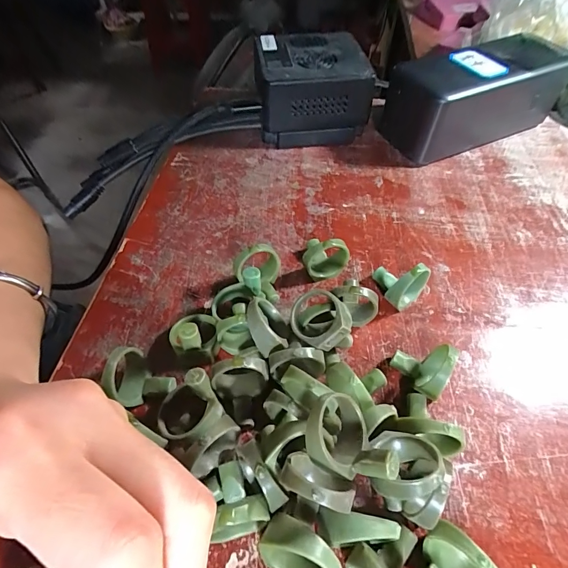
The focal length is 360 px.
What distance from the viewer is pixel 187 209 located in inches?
9.05

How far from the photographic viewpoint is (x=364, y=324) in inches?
7.01

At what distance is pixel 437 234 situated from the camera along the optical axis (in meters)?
0.22

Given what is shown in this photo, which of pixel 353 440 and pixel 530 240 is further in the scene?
pixel 530 240

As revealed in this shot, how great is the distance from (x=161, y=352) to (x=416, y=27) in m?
0.54

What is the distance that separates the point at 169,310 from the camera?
0.610 feet

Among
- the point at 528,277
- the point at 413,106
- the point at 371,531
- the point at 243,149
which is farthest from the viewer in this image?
the point at 243,149

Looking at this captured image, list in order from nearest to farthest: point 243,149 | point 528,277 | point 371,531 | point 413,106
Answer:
1. point 371,531
2. point 528,277
3. point 413,106
4. point 243,149

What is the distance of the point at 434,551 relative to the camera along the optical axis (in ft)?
0.40

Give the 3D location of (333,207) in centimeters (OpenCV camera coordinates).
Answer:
(3.2, -5.0, 23.2)

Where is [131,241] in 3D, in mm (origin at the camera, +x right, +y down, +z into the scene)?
(-91, -25, 212)

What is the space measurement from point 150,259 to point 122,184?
40.94 inches

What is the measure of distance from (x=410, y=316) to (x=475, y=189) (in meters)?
0.12

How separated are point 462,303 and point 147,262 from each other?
0.17 metres

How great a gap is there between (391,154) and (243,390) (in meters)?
0.21

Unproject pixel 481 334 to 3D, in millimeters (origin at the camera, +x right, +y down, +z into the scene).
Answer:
(99, 25, 177)

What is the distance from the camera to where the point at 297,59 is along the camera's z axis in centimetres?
24.7

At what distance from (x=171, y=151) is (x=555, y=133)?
299 mm

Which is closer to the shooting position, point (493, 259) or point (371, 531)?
point (371, 531)

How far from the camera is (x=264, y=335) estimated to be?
15.0 cm

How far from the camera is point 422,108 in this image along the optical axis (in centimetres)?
22.9

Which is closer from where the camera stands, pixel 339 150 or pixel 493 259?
pixel 493 259

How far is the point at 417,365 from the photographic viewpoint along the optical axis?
162 mm
